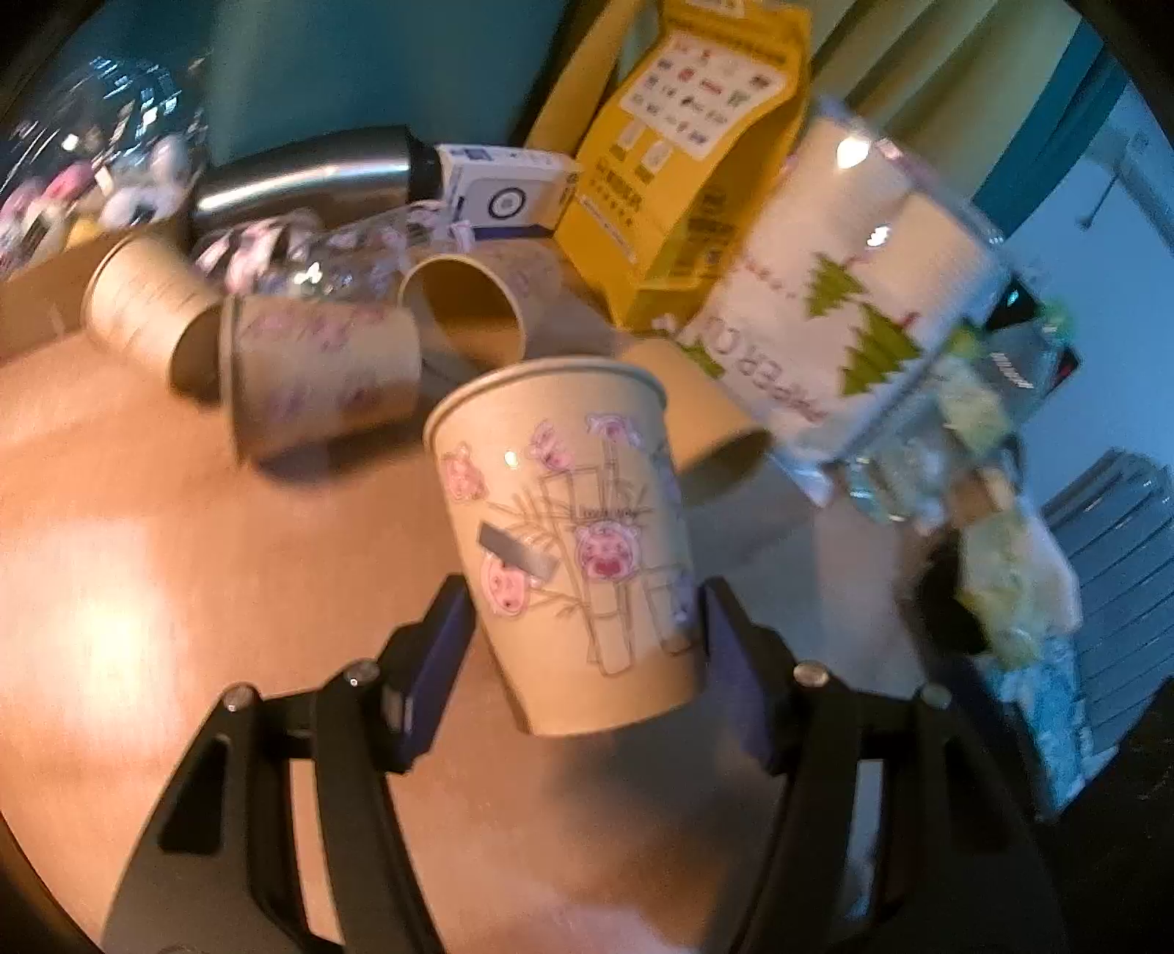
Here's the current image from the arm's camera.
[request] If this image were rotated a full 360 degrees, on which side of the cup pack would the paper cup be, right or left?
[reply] Left.
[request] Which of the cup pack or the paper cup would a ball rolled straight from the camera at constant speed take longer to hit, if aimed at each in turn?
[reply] The cup pack.
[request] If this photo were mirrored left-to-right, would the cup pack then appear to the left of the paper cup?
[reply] Yes.
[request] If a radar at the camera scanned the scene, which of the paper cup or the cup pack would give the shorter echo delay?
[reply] The paper cup.
